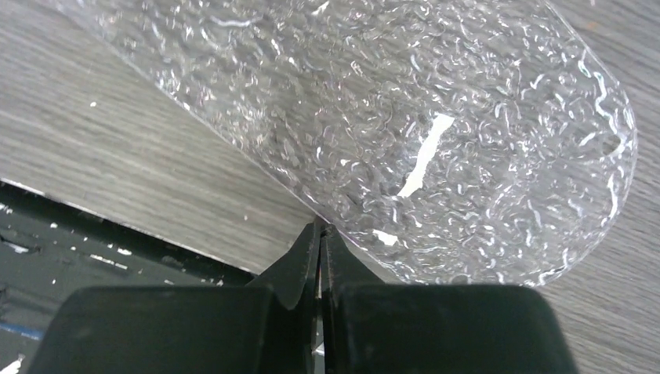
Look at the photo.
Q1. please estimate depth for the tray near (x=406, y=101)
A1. Approx. 137 mm

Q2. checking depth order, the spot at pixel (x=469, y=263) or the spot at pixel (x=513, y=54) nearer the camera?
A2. The spot at pixel (x=513, y=54)

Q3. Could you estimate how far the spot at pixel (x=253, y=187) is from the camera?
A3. Approx. 146 mm

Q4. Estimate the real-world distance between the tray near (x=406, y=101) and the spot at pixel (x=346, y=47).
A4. Approx. 32 mm

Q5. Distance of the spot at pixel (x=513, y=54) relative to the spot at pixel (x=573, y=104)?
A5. Approx. 33 mm

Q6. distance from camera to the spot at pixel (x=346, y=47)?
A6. Approx. 131 mm

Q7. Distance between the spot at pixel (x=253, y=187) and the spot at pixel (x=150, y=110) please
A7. Approx. 52 mm

